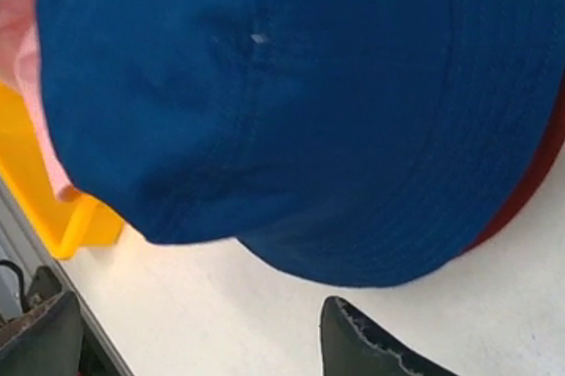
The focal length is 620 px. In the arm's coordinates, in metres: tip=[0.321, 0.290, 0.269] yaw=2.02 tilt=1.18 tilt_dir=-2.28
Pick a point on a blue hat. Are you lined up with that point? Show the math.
Blue hat: at (321, 57)
Going straight down, the gripper lands at: (545, 316)
Gap right in the image ≈ -0.001 m
Gap up in the image ≈ 0.080 m
Image right, in the arm's axes = (cos(yaw), sin(yaw)) = (cos(2.02), sin(2.02)) = (-0.434, 0.901)
Image up, in the arm's axes = (-sin(yaw), cos(yaw)) = (-0.901, -0.434)
Move = gap right × image right + gap up × image up = -0.001 × (-0.434, 0.901) + 0.080 × (-0.901, -0.434) = (-0.072, -0.036) m
New position = tip + move = (0.321, 0.290) + (-0.072, -0.036) = (0.249, 0.254) m
Distance to move = √((-0.072)² + (-0.036)²) = 0.080 m
Lined up (within 0.02 m)? 0.080 ≥ 0.02, so no
